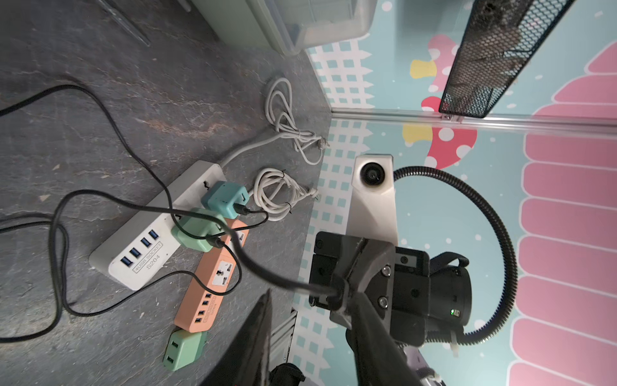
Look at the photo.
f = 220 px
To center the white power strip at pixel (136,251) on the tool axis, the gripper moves 17.9 centimetres to the left and 6.5 centimetres down.
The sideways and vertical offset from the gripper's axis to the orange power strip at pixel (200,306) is 15.8 centimetres to the left and 19.2 centimetres down.
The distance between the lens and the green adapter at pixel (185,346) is 30.0 centimetres.
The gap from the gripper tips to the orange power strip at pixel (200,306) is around 28.6 centimetres.
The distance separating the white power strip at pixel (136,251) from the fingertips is 21.8 centimetres.
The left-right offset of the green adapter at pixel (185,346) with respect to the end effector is 17.6 centimetres to the left.
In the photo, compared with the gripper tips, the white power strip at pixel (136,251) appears higher.
